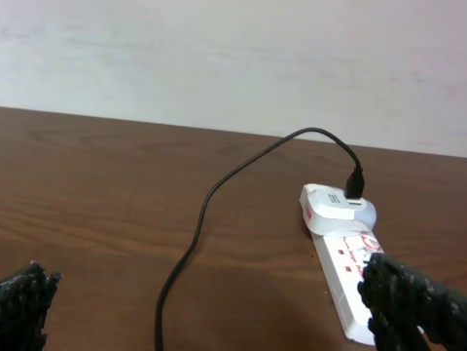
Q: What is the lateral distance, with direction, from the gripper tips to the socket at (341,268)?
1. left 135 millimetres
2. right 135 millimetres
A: 2.
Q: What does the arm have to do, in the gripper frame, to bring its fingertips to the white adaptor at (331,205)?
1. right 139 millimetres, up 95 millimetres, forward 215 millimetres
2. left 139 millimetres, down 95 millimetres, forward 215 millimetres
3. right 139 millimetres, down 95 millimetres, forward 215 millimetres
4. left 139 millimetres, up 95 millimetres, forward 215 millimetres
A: 3.
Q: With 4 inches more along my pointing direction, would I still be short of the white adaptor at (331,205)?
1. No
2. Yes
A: 2.
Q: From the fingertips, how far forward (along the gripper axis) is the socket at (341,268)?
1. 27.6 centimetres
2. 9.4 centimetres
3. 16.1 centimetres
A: 3.
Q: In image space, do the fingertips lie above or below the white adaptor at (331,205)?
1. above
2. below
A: 2.
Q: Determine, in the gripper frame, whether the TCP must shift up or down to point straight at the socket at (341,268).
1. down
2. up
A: 1.
